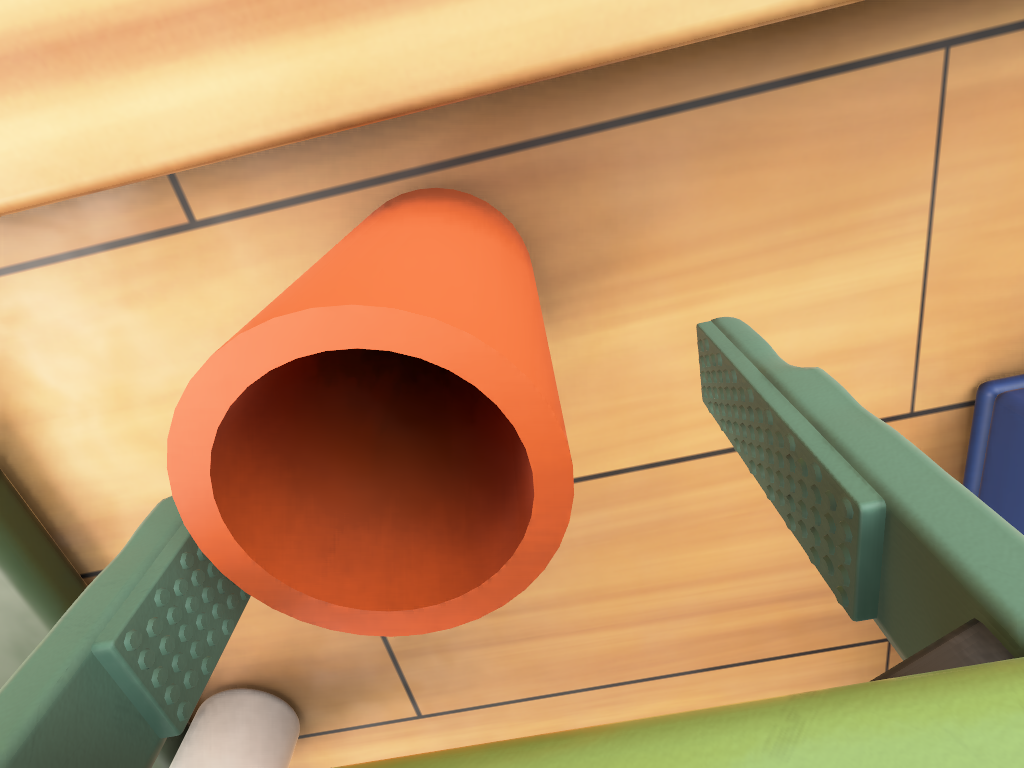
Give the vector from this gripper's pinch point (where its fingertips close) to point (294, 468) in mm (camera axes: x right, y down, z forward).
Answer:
(-37, 11, -34)

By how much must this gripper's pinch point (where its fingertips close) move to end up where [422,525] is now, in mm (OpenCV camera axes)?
(-13, 23, -29)

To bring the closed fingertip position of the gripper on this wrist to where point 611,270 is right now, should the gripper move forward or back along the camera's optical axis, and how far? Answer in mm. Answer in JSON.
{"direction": "forward", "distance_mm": 38}

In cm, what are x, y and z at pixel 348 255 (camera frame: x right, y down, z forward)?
(-2.9, -2.3, 10.1)

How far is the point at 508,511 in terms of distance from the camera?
103mm

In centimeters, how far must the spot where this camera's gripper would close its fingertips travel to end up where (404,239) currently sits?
5.2

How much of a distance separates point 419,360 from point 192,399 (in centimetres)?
11.1

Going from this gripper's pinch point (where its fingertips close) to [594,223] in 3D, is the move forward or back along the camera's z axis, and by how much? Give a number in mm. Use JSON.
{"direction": "forward", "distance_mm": 32}

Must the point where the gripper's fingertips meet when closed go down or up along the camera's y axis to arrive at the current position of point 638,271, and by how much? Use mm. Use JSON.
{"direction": "up", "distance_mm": 42}

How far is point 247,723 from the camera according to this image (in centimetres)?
25.2

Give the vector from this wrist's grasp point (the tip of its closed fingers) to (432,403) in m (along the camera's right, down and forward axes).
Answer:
(-0.017, 0.000, 0.018)

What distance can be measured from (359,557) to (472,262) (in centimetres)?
5.9

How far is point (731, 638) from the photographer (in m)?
0.26

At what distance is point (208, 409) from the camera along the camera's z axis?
0.262 ft

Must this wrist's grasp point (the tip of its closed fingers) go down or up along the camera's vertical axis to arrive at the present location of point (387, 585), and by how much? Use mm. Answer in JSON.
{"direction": "down", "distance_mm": 30}

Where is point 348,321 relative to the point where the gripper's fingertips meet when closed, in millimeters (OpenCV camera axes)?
(-16, -14, -72)

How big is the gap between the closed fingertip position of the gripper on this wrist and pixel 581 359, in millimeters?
61

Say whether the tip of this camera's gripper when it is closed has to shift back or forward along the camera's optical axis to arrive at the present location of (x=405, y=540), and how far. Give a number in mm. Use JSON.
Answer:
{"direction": "back", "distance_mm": 33}

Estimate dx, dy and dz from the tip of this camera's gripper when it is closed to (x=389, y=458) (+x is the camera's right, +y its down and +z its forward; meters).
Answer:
(-0.024, 0.012, -0.009)

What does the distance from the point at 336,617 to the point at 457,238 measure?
74 mm
